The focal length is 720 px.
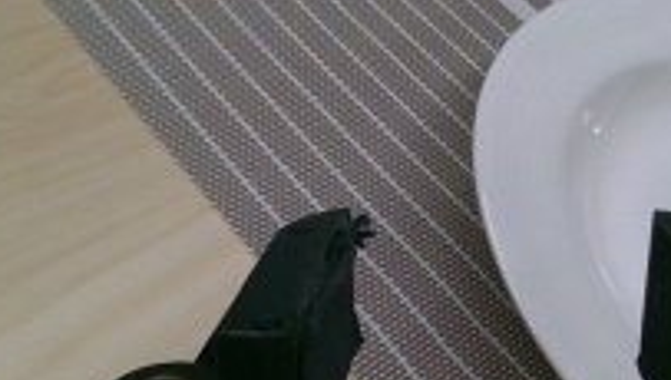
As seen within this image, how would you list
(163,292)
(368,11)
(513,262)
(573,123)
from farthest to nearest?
(368,11)
(573,123)
(163,292)
(513,262)

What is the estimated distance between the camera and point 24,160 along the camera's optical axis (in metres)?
0.219

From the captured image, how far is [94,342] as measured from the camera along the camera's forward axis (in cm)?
18.8

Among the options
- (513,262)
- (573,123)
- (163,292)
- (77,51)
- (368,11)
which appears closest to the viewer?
(513,262)

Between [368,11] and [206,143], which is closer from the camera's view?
[206,143]

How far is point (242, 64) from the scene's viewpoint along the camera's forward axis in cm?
25.4

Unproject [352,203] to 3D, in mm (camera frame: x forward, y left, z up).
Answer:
(223, -6, -4)

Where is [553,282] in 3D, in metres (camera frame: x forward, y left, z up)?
(0.176, -0.056, -0.024)

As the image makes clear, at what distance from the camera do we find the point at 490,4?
0.294 m

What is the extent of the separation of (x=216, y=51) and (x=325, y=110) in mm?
43

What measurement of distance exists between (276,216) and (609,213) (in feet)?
0.350

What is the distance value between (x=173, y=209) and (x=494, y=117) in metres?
0.096

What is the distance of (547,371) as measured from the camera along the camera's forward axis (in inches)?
7.70

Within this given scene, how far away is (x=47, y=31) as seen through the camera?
0.823ft

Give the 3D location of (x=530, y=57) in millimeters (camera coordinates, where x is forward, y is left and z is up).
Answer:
(227, -63, 43)

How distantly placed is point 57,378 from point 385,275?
0.288ft

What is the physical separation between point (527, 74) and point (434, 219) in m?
0.054

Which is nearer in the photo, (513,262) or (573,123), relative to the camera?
(513,262)

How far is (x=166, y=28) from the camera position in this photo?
25.9cm

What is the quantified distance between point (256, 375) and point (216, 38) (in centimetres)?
20.6

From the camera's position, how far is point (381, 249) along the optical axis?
21.4cm

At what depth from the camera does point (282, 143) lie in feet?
0.769

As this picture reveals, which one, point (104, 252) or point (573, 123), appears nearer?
point (104, 252)
